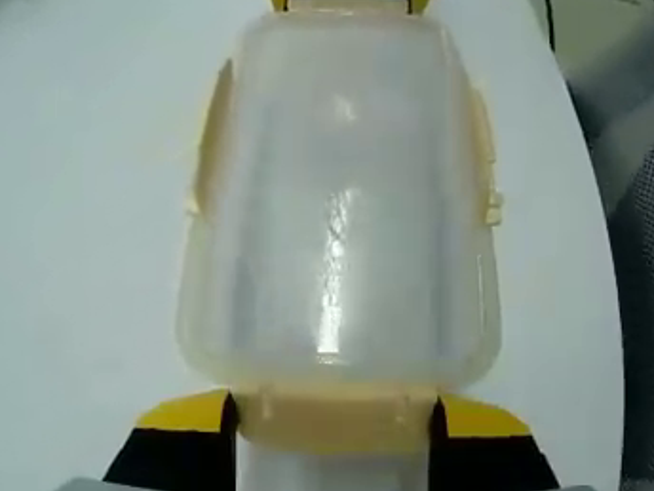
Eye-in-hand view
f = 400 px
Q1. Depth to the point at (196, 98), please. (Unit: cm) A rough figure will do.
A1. 26 centimeters

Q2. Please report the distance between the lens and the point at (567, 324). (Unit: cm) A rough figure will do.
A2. 19 centimeters

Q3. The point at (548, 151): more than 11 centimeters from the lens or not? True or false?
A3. true

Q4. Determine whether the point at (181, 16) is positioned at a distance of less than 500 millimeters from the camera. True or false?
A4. true

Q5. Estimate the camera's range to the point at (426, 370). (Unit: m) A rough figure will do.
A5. 0.16 meters

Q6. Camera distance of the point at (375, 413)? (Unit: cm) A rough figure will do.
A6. 11 centimeters

